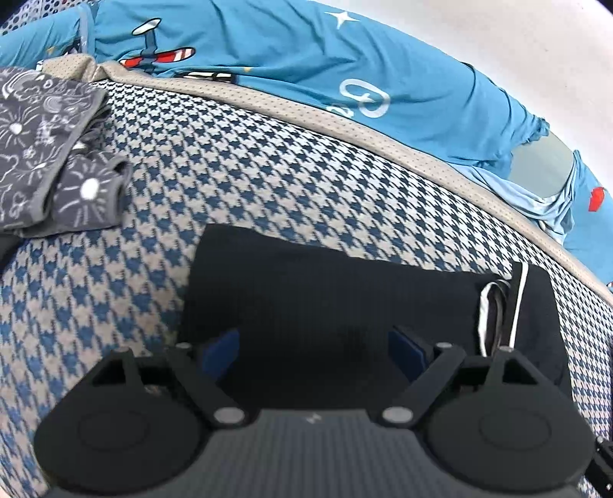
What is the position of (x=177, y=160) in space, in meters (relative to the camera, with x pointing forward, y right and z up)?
(0.256, -0.139, 0.107)

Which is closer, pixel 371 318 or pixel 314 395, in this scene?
pixel 314 395

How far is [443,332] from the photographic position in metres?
0.21

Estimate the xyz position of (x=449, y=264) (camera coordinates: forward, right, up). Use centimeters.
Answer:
(27.1, 14.1, 0.0)

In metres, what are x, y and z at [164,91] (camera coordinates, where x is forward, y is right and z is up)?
(0.333, -0.227, 0.264)

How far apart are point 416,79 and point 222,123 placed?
0.27m

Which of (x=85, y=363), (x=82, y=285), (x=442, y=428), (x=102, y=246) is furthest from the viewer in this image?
(x=102, y=246)

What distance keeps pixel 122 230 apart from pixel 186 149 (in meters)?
0.12

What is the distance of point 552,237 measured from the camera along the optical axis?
14.68 inches

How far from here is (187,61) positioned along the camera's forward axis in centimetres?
33.7

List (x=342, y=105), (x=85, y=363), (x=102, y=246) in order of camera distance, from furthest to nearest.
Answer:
(x=342, y=105) > (x=102, y=246) > (x=85, y=363)

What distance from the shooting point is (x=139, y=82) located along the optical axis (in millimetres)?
323

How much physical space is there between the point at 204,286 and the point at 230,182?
12.8 centimetres

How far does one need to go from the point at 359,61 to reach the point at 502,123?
0.745 ft

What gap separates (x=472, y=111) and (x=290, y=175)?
28.3 centimetres

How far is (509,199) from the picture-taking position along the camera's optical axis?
0.35m

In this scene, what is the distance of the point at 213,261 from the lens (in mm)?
179

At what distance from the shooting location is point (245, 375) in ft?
0.52

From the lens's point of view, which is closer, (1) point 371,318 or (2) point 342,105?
(1) point 371,318

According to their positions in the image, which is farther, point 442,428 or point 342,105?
point 342,105

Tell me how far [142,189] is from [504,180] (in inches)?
18.85

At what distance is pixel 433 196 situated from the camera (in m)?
0.34

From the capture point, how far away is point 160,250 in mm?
198
